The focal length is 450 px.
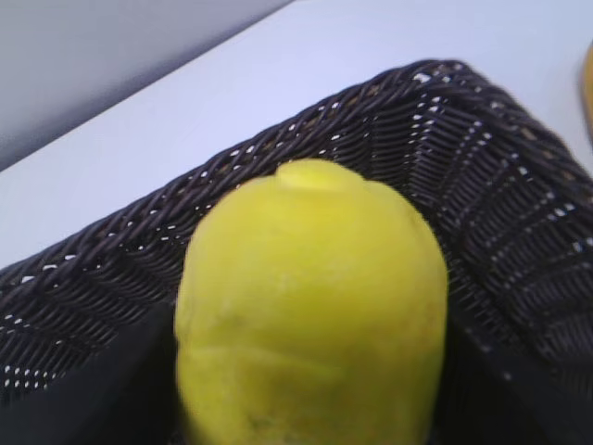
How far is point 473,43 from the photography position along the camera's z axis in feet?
1.149

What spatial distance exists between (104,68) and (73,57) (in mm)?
23

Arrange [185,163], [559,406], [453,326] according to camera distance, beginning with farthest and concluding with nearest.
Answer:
[185,163], [453,326], [559,406]

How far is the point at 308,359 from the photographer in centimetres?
7.6

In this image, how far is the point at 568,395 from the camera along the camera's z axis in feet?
0.246

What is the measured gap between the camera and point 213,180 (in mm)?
226

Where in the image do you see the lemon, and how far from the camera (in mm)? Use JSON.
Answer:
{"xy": [310, 307], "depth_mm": 76}

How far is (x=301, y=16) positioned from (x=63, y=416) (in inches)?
14.34

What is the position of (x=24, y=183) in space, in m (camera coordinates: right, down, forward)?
(-0.200, -0.019, 0.335)

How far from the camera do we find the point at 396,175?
10.76 inches

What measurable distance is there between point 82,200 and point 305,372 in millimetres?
295

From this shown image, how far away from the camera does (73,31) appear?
1.122 feet

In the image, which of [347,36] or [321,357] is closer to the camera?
[321,357]

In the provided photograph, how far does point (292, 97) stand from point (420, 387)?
284mm

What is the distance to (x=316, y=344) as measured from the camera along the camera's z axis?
76 millimetres

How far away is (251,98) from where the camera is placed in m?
0.347

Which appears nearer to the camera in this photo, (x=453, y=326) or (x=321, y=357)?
(x=321, y=357)

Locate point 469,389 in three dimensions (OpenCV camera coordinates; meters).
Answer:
(0.033, 0.035, 0.090)
